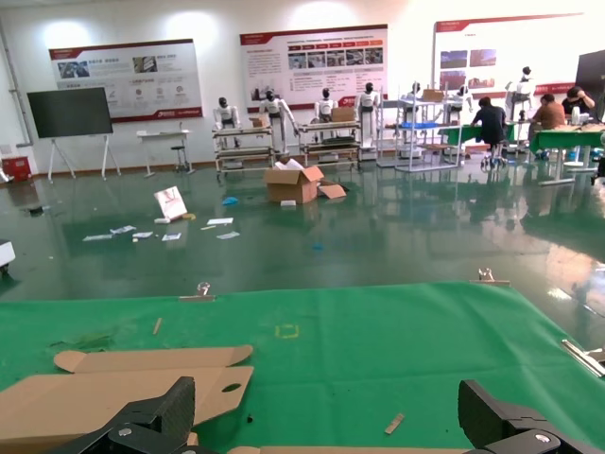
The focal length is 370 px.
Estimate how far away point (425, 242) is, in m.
3.368
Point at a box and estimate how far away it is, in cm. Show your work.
Pixel: (286, 184)
Endpoints: (267, 186), (317, 184)
Size in pixels = √((317 − 267)² + (186 − 184)²) = 50 px
Actual size ≈ 61.8 cm
Distance = focal length × actual size / size in pixels = 370 × 61.8 / 50 = 457.3 cm
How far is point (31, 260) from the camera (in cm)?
338.3
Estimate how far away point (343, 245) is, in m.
3.403
